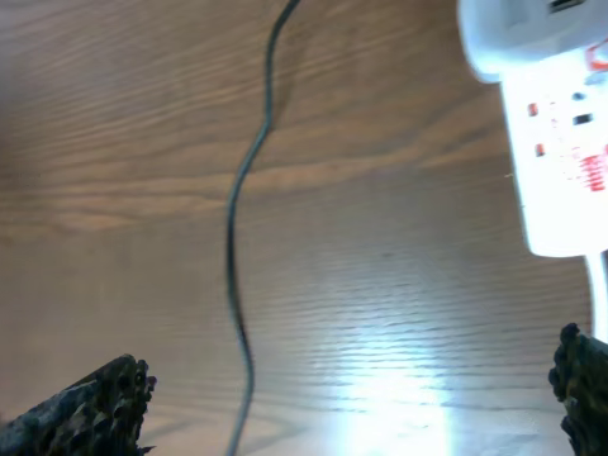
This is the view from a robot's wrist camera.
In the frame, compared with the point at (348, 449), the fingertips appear higher.
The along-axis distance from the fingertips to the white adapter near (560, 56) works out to 139 mm.
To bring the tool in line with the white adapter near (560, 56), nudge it right.
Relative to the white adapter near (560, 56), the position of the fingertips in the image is lower.
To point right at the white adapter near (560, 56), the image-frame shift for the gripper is up.
